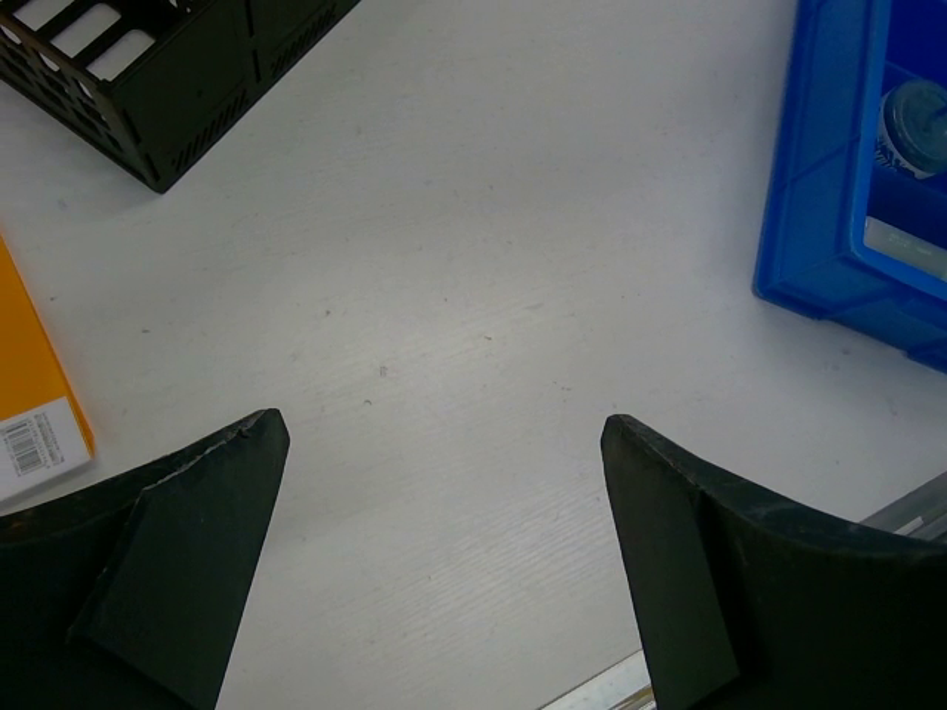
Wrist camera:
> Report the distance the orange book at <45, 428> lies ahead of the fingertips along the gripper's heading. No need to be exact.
~6 centimeters
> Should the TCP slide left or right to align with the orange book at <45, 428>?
Left
